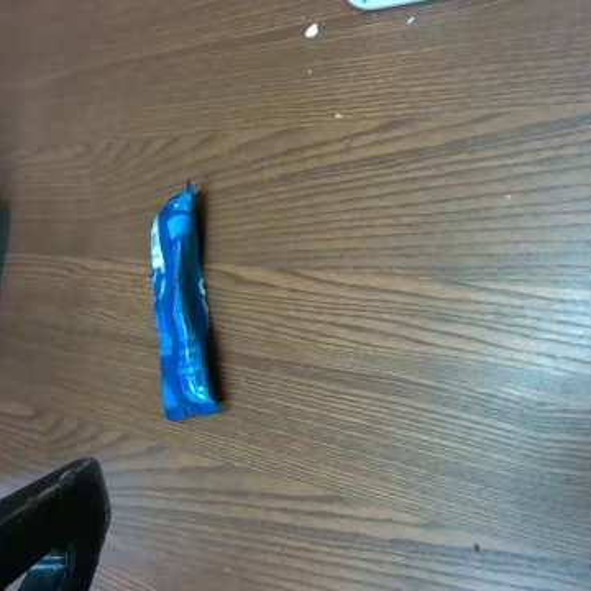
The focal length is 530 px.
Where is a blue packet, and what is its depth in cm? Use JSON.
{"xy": [178, 278], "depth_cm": 43.9}
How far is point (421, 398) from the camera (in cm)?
37.0
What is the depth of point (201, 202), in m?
0.48
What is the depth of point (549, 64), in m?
0.36
